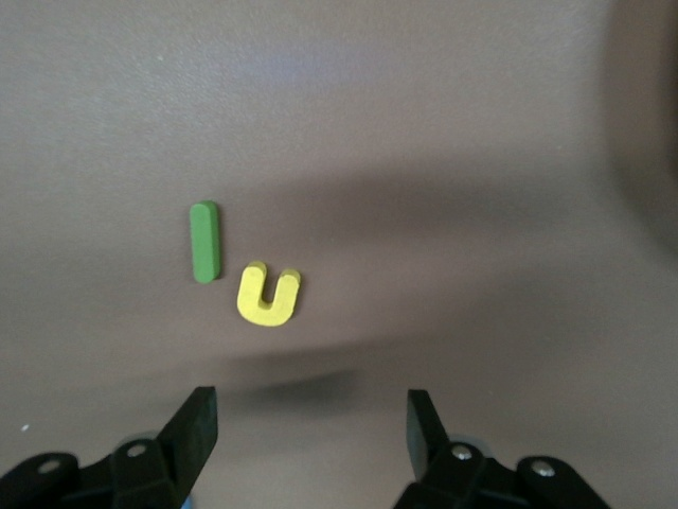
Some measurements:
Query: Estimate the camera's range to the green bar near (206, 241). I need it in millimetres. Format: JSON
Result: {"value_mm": 163}
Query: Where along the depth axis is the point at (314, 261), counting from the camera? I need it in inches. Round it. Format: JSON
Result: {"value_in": 7}
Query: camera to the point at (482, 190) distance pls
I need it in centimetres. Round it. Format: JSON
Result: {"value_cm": 17}
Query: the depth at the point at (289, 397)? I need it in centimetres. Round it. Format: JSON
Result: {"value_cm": 19}
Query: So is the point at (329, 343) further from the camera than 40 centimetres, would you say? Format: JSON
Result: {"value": false}
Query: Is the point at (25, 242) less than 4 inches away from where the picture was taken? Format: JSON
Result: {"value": false}
